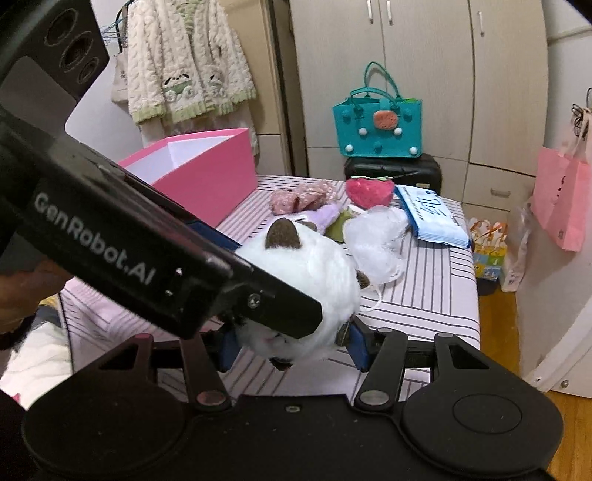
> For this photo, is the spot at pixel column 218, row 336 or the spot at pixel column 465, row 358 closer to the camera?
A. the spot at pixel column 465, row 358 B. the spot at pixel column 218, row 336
A.
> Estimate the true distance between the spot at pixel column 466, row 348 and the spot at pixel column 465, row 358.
5mm
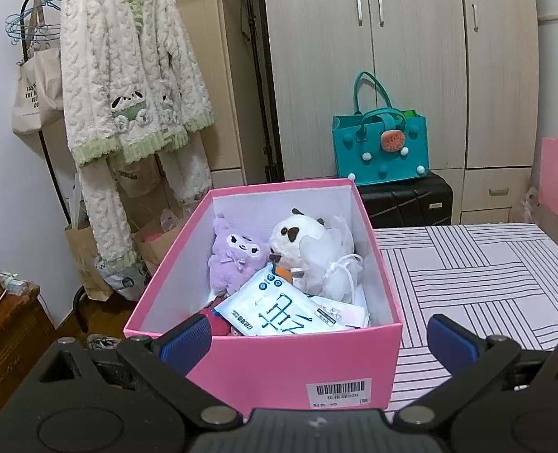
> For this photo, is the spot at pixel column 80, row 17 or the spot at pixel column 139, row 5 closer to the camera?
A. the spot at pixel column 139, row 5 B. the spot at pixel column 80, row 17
B.
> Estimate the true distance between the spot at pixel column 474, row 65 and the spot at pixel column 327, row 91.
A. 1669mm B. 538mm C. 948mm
B.
